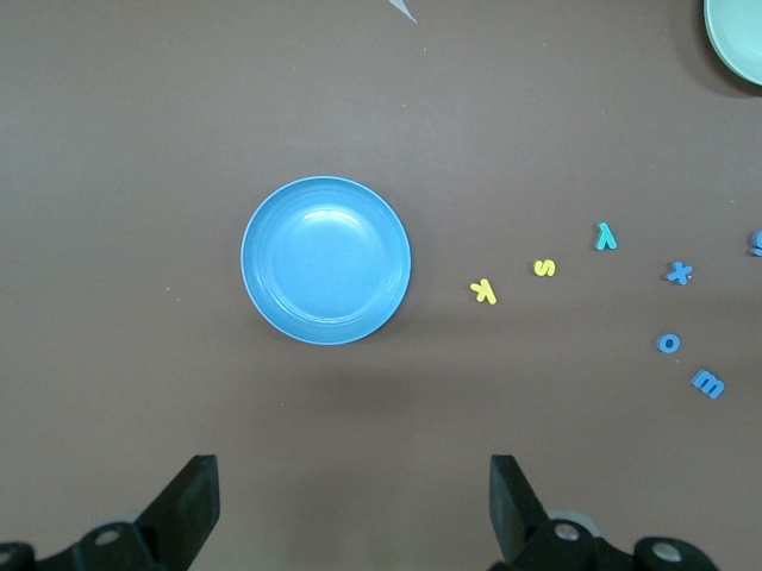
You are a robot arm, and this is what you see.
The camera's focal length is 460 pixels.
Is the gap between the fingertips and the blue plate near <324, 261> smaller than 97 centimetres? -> Yes.
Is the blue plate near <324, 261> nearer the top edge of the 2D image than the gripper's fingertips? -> Yes.
